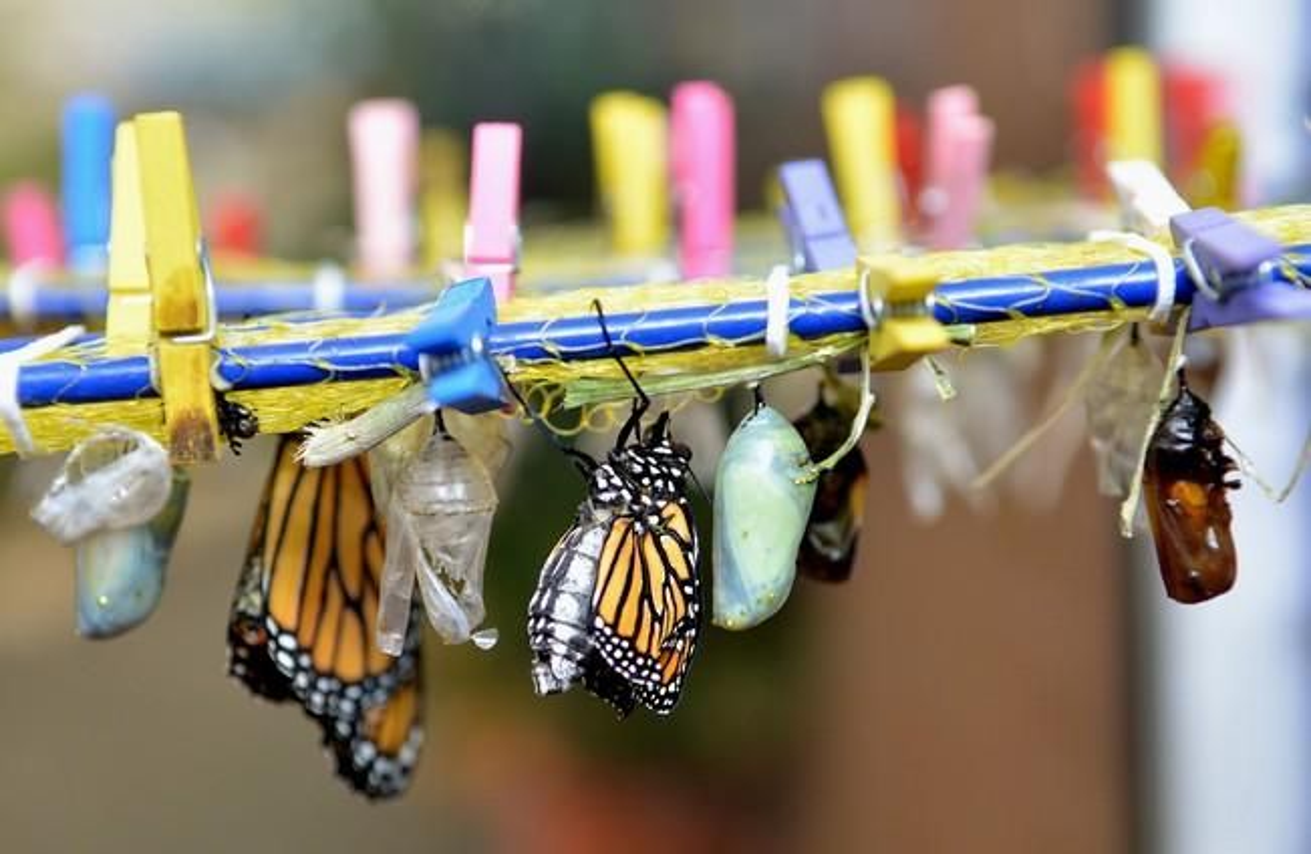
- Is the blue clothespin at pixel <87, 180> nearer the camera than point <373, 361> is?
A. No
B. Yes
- A
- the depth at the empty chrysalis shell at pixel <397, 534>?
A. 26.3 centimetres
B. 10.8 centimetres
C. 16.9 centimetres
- A
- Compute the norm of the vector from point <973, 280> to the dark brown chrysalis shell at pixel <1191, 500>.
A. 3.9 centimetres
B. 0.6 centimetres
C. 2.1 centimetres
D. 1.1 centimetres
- A
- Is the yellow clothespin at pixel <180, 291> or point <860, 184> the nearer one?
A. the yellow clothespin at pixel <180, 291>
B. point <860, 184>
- A
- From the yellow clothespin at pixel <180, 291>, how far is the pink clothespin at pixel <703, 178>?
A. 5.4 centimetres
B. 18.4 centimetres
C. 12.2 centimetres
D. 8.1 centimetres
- C
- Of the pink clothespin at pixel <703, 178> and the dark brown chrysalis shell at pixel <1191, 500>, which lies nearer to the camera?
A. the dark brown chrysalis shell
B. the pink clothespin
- A
